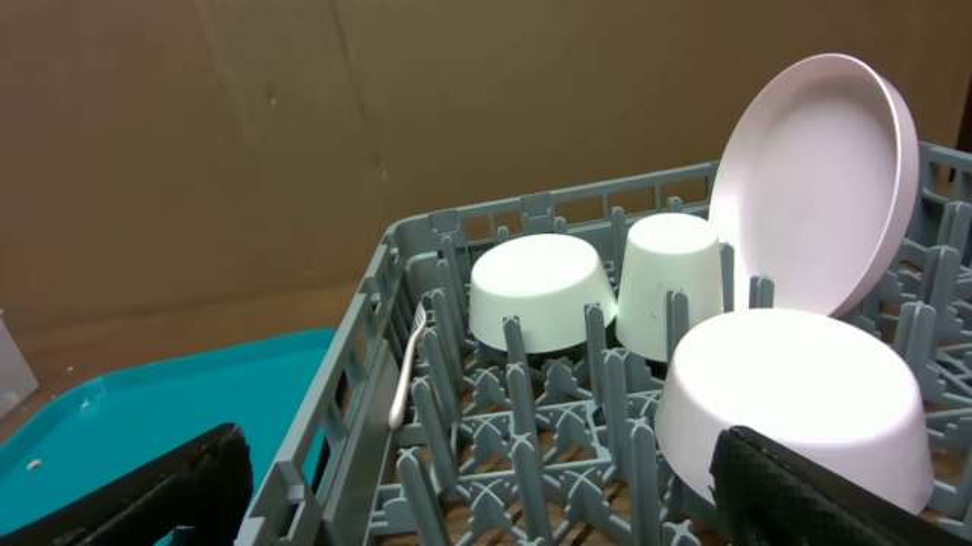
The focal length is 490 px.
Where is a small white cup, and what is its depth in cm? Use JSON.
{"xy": [673, 264], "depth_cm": 30.9}
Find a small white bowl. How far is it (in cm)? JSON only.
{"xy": [538, 275], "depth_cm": 35.5}
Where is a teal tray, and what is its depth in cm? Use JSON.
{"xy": [140, 410], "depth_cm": 46.3}
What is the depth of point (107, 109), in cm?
57.2
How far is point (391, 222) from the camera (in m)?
0.617
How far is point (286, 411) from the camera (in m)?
0.417
